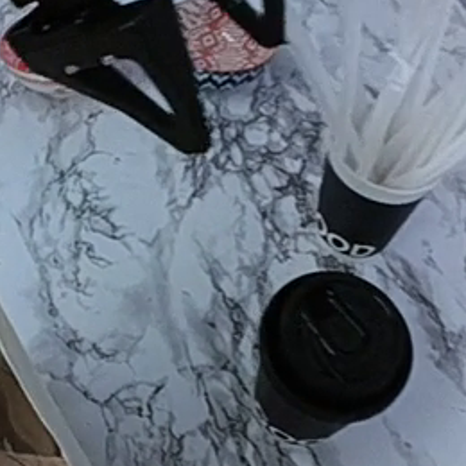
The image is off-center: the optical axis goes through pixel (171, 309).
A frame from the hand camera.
Prompt: What is the camera-relative position of the black round lid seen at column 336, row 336, in m, with the axes x forward, y left, z up?
Response: [0.322, -0.087, -0.014]

